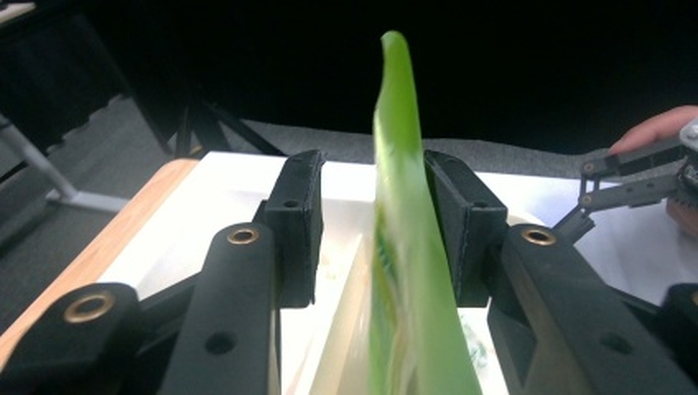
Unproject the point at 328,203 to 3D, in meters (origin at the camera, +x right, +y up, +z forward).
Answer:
(-0.014, -0.004, 0.242)

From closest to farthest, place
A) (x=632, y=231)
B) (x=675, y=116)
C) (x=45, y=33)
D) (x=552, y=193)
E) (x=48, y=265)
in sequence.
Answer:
1. (x=675, y=116)
2. (x=632, y=231)
3. (x=552, y=193)
4. (x=48, y=265)
5. (x=45, y=33)

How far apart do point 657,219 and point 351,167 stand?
282 mm

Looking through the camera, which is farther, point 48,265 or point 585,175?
point 48,265

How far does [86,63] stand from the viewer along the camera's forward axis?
1.925 m

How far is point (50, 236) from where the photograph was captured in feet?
4.661

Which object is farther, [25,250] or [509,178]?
[25,250]

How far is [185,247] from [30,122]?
2097 millimetres

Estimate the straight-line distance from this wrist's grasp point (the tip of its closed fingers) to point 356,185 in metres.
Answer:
0.278

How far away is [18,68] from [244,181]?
1951mm

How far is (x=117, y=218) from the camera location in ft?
1.420

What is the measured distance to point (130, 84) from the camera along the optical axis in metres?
1.189

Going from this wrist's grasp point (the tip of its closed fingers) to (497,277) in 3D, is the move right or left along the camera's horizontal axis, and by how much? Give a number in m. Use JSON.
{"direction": "right", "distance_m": 0.029}

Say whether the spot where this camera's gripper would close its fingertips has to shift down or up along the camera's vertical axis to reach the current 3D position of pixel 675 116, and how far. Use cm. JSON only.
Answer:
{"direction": "up", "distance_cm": 4.7}

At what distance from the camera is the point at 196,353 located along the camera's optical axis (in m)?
0.050

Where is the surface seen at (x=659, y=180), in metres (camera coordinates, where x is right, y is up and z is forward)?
(0.187, 0.011, 0.214)

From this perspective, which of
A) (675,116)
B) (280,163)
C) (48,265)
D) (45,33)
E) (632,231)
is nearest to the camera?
(675,116)

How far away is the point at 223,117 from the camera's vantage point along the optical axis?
4.313ft

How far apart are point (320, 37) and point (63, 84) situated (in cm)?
171.0

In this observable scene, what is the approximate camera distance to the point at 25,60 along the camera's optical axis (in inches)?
65.30

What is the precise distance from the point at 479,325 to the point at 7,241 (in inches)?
74.63

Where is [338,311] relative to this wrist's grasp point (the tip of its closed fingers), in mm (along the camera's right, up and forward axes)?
(-13, -87, 151)

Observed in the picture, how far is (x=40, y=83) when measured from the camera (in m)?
1.735

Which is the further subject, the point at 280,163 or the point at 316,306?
the point at 280,163

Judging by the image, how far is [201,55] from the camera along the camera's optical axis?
111.7cm

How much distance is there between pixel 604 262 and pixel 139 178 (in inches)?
68.11

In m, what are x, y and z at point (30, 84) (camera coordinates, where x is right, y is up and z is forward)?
(-1.524, 0.541, 1.697)
